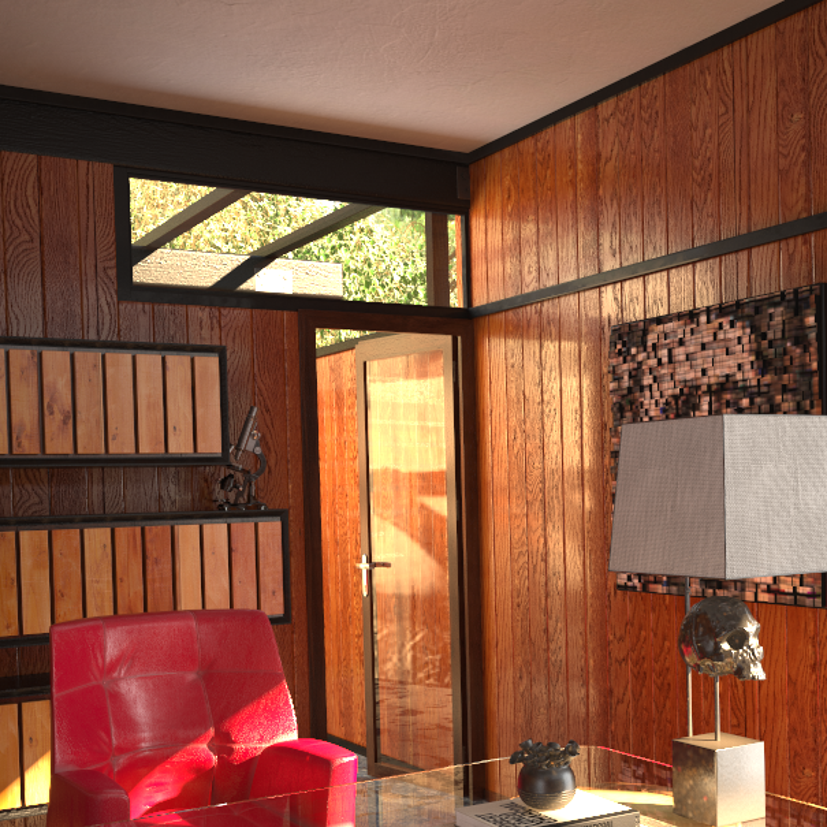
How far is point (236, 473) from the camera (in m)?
4.031
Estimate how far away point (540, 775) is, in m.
2.018
